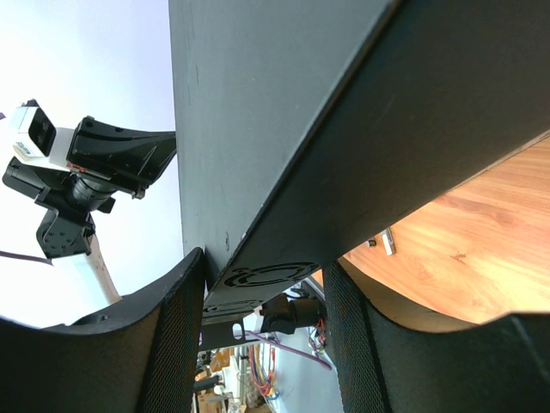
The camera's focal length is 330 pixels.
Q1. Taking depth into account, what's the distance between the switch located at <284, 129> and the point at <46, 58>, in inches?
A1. The distance is about 37.1 inches.

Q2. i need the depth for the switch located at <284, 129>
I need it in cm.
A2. The switch located at <284, 129> sits about 5.7 centimetres away.

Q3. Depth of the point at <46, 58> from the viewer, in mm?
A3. 766 millimetres.

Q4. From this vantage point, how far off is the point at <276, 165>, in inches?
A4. 2.4 inches or so.

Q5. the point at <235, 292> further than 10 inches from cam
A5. No.

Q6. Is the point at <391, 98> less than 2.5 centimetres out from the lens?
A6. No.

